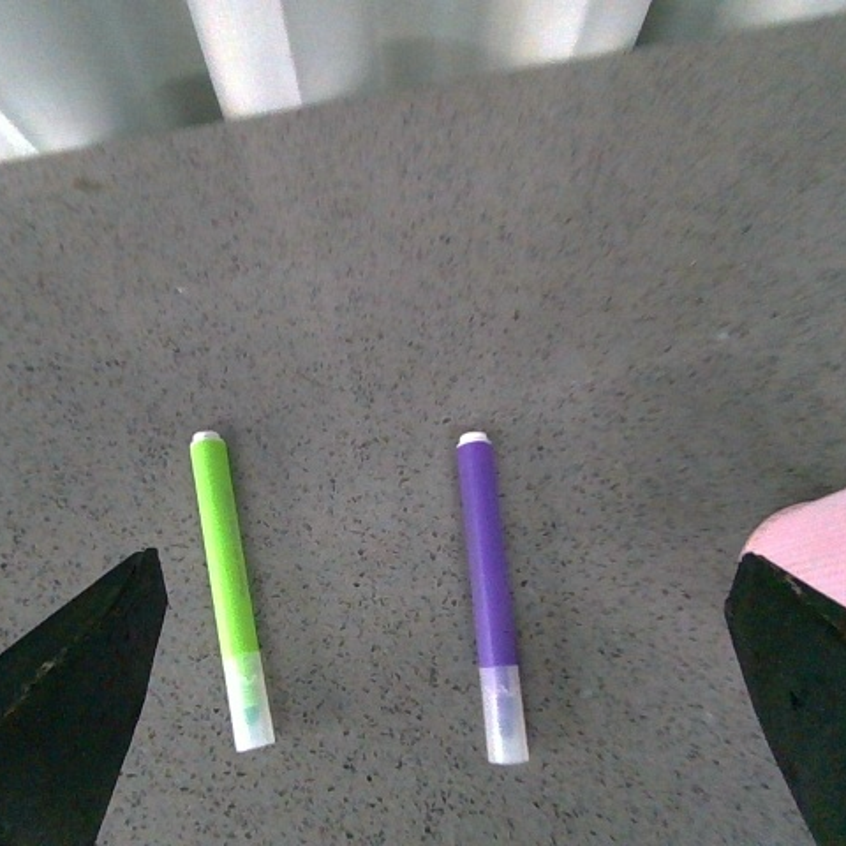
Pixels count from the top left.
Relative to the gripper's fingertips, the purple pen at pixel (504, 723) is positioned 43 mm to the right, 166 mm down and 103 mm forward.
